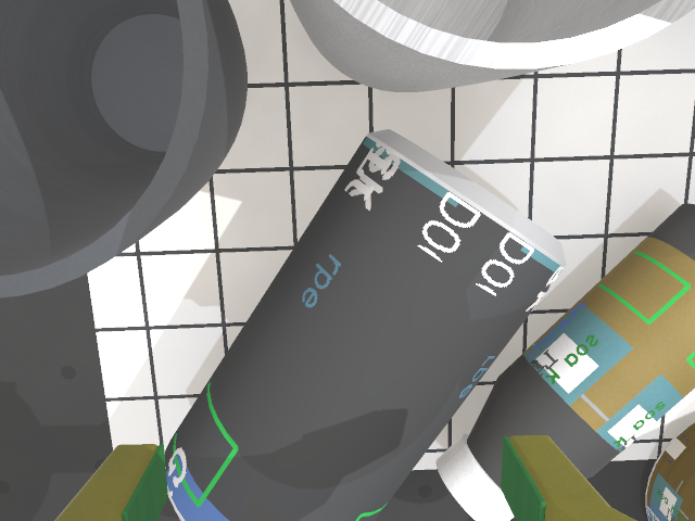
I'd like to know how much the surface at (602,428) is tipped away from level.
about 1°
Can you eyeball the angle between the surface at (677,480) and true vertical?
about 0°
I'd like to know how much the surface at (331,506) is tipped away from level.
about 18°
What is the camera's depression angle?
about 76°
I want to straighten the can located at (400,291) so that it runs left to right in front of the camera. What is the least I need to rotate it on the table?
about 57°
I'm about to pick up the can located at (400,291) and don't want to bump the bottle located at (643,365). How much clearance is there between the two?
about 1.7 centimetres
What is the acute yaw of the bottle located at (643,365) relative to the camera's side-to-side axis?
about 47°
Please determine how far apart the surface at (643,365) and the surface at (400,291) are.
about 8.4 centimetres
